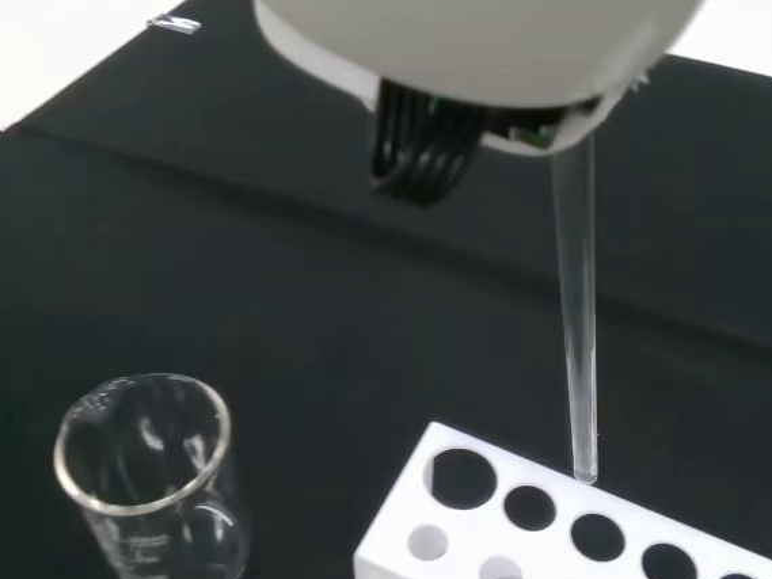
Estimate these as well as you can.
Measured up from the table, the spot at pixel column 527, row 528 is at 8.4 cm.
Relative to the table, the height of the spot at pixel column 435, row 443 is 9.0 cm.
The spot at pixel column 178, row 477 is 4.5 cm above the table.
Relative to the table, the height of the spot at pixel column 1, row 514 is 0.0 cm.
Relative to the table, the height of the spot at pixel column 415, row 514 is 9.0 cm.
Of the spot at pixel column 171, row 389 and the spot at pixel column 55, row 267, the spot at pixel column 171, row 389 is higher.
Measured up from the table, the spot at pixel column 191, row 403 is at 8.9 cm.
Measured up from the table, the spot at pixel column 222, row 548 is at 3.2 cm.
